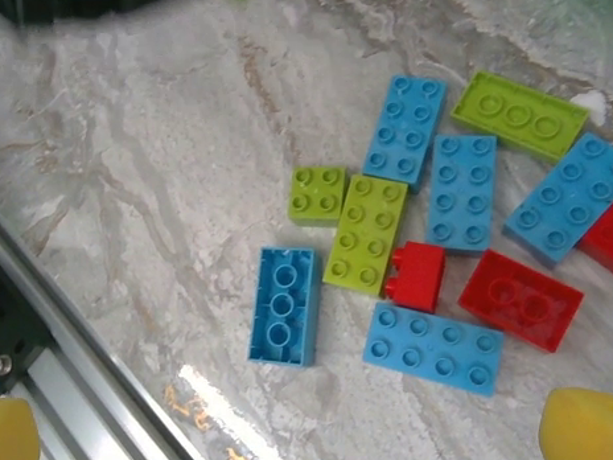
Would the blue brick at (x=284, y=304) remain out ahead of the end effector after it moves 10 cm forward?
=> yes
The small lime square sideways from the fingers: how far? Report lengths in cm. No need to be exact. Tell me briefly.
=> Probably 2 cm right.
Left or right: which way must the jaws travel to line up with the longer lime brick at (x=373, y=233)? Tell me briefly.
=> My answer: right.
Distance from the jaw tips to the small lime square along the approach axis? Report lengths in cm. No need to be exact. Tell me briefly.
=> The small lime square: 21 cm.
How far must the jaws travel forward to reach the level of the longer lime brick at (x=373, y=233)? Report lengths in cm. No need to be exact. Answer in a sentence.
=> It's 18 cm.
